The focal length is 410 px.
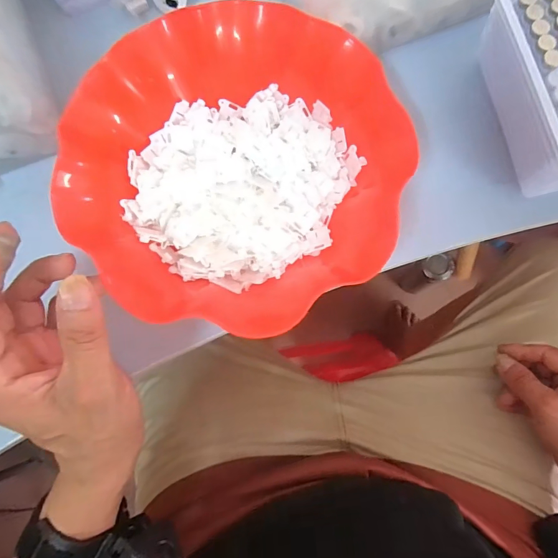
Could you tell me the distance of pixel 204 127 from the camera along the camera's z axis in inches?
12.59

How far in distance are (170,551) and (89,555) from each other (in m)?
0.05

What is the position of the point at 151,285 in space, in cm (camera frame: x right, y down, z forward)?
(-8.5, 0.4, 27.5)

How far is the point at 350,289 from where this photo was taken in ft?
3.20

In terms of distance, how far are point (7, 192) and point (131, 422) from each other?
0.24 metres

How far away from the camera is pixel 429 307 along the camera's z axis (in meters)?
0.97

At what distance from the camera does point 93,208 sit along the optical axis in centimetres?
29.3

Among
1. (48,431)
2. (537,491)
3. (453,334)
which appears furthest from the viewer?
(453,334)

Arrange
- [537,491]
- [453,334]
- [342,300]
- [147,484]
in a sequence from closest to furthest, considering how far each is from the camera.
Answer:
1. [537,491]
2. [147,484]
3. [453,334]
4. [342,300]

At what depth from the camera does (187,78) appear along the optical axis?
0.31 m

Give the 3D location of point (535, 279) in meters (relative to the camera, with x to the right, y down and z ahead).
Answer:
(0.298, 0.001, 0.462)

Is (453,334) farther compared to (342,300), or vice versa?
(342,300)

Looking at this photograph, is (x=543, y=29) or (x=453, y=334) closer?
(x=543, y=29)

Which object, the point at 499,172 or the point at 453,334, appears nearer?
the point at 499,172

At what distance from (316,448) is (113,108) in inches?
13.53

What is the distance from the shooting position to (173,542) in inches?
10.61

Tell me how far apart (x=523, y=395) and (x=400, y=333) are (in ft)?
1.87

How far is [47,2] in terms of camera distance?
0.37 metres

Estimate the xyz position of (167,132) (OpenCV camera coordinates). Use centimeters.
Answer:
(-8.6, -11.3, 31.3)

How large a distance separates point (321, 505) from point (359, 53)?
349 millimetres

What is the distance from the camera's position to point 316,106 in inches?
12.04

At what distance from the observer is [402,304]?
97.6cm

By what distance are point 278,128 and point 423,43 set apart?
0.15 metres
